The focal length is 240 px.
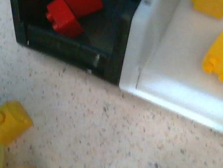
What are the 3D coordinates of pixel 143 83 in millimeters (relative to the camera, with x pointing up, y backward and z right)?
(0, -203, 26)

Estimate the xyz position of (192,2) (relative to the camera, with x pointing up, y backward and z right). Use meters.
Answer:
(0.081, -0.253, 0.081)

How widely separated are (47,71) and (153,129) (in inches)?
5.15

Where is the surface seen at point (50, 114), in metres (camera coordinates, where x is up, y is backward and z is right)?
(-0.033, -0.253, -0.065)

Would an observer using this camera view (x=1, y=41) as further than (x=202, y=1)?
Yes

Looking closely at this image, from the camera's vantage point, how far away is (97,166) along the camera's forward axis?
0.229 metres

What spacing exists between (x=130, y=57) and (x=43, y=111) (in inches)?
4.68

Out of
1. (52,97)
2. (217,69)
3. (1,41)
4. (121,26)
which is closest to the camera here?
(121,26)

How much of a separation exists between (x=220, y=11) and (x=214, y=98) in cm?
9.3

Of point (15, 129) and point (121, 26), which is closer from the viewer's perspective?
point (121, 26)

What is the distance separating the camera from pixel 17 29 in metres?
0.238

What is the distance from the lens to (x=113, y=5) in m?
0.271

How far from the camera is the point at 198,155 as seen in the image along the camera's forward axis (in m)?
0.216

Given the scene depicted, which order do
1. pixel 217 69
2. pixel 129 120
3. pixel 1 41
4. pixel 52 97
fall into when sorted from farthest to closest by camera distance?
pixel 1 41 → pixel 52 97 → pixel 129 120 → pixel 217 69

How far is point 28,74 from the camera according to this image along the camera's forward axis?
0.890 feet

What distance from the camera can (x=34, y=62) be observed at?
27.4cm

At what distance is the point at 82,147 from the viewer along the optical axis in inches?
9.31

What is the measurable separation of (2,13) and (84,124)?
0.600ft

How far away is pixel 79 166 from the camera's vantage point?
0.232m

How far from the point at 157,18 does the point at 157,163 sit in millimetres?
126

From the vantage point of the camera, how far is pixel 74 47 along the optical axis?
22.2 centimetres

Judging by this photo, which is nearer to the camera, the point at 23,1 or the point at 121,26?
the point at 121,26

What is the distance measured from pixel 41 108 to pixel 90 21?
110 mm
